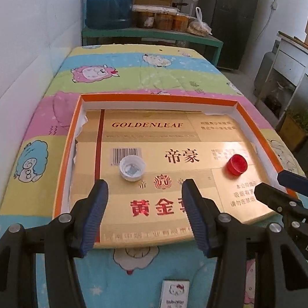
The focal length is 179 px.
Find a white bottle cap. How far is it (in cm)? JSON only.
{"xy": [132, 168], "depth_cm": 21.3}
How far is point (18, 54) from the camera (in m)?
0.220
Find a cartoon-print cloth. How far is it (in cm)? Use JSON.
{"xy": [125, 70], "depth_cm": 44.0}
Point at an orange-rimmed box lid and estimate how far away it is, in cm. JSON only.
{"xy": [244, 116], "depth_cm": 30.4}
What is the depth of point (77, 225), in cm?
7.1
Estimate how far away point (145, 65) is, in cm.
47.5
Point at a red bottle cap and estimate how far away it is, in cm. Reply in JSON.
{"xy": [236, 164], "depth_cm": 23.3}
